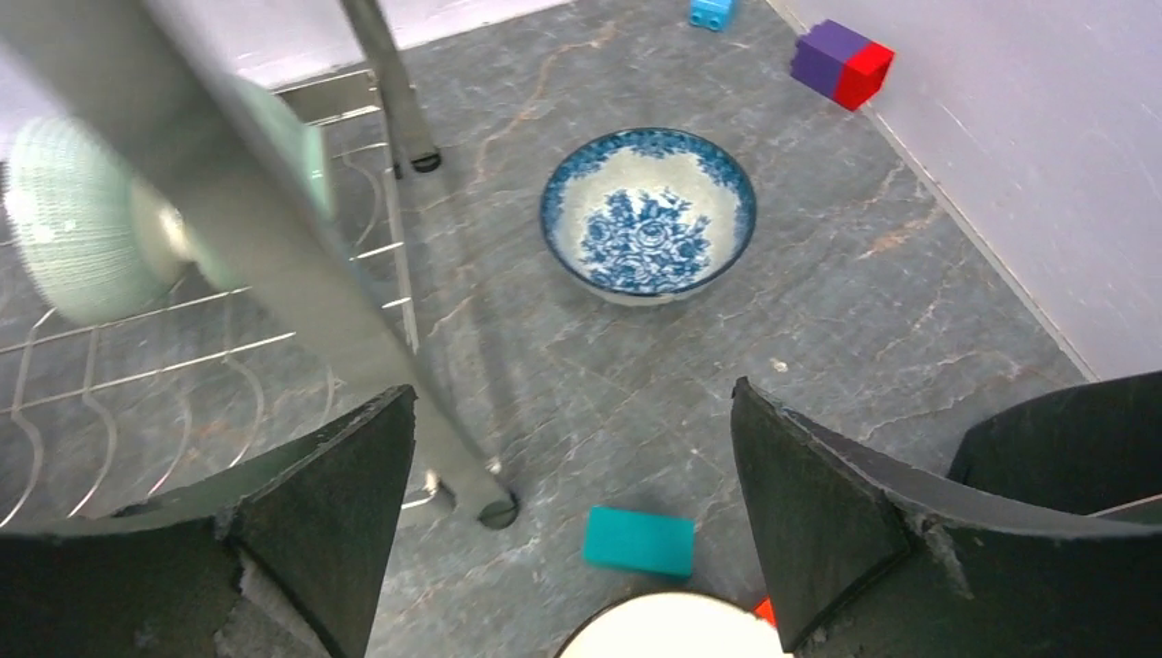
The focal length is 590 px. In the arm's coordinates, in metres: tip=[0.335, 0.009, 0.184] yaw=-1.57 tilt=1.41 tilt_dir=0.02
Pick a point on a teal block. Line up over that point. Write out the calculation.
Teal block: at (635, 542)
Spot straight below the gripper: (606, 525)
Gap right in the image ≈ 0.013 m
Gap up in the image ≈ -0.008 m
Image right, in the arm's axes = (cos(yaw), sin(yaw)) = (cos(-1.57), sin(-1.57)) = (0.001, -1.000)
Image up, in the arm's axes = (-sin(yaw), cos(yaw)) = (1.000, 0.001)
Move = gap right · image right + gap up · image up = 0.013 · (0.001, -1.000) + (-0.008) · (1.000, 0.001) = (-0.008, -0.013) m
Target = tip + move = (0.335, 0.009) + (-0.008, -0.013) = (0.327, -0.004) m
Length of the move = √((-0.008)² + (-0.013)²) = 0.015 m
Lined up to begin with (within 0.02 m)? 0.015 < 0.02, so yes
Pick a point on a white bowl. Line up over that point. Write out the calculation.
White bowl: at (647, 202)
Spot straight below the gripper: (606, 525)
Gap right in the image ≈ 0.031 m
Gap up in the image ≈ 0.199 m
Image right, in the arm's axes = (cos(yaw), sin(yaw)) = (cos(-1.57), sin(-1.57)) = (0.001, -1.000)
Image up, in the arm's axes = (-sin(yaw), cos(yaw)) = (1.000, 0.001)
Move = gap right · image right + gap up · image up = 0.031 · (0.001, -1.000) + 0.199 · (1.000, 0.001) = (0.199, -0.031) m
Target = tip + move = (0.335, 0.009) + (0.199, -0.031) = (0.534, -0.022) m
Length of the move = √(0.199² + (-0.031)²) = 0.201 m
Lined up to begin with (within 0.02 m)? 0.201 ≥ 0.02, so no
